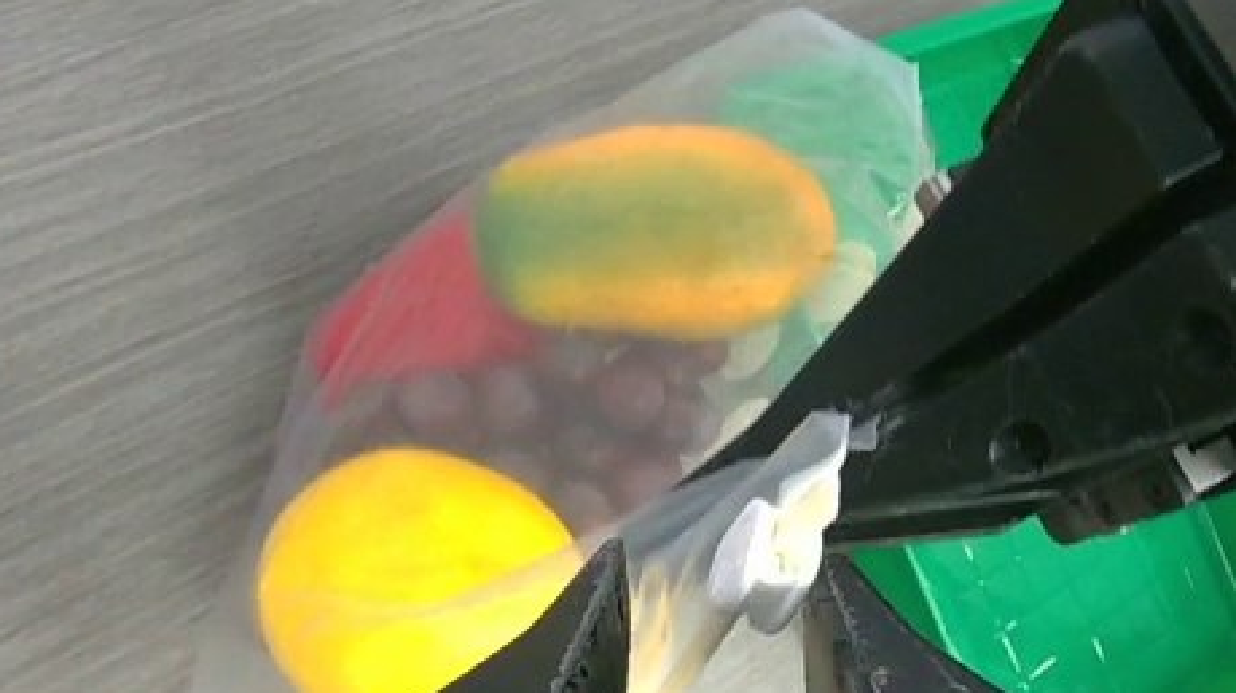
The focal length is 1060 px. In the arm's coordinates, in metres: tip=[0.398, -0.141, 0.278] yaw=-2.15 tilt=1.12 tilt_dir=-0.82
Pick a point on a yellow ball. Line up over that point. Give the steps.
Yellow ball: at (366, 562)
Where the gripper would land: (725, 561)
Offset right in the picture ≈ -0.034 m
Offset up in the picture ≈ 0.006 m
Picture right, in the arm's axes = (cos(yaw), sin(yaw)) = (cos(-2.15), sin(-2.15)) = (-0.547, -0.837)
Picture up, in the arm's axes = (-sin(yaw), cos(yaw)) = (0.837, -0.547)
Move = offset right · picture right + offset up · picture up = -0.034 · (-0.547, -0.837) + 0.006 · (0.837, -0.547) = (0.024, 0.025) m
Target = tip + move = (0.398, -0.141) + (0.024, 0.025) = (0.422, -0.116) m
Length of the move = √(0.024² + 0.025²) = 0.035 m
Lined up to begin with (within 0.02 m)? 0.035 ≥ 0.02, so no
